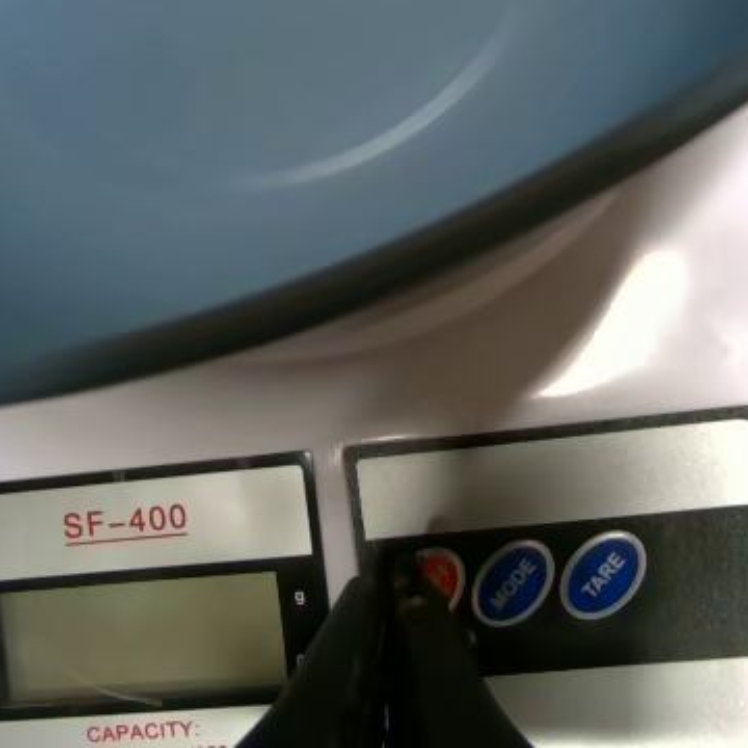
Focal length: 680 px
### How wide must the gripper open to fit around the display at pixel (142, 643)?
~2.1 cm

